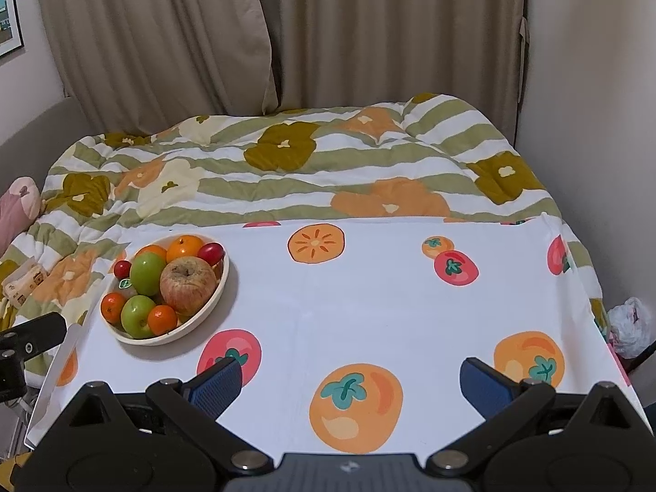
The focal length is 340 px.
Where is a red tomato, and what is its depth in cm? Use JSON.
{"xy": [452, 267], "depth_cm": 43.5}
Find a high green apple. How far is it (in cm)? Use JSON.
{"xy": [148, 267], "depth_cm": 37.4}
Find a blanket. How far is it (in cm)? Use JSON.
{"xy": [427, 155], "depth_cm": 89.7}
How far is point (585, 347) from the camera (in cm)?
29.0
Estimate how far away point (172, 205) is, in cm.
90.6
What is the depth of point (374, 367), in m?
0.347
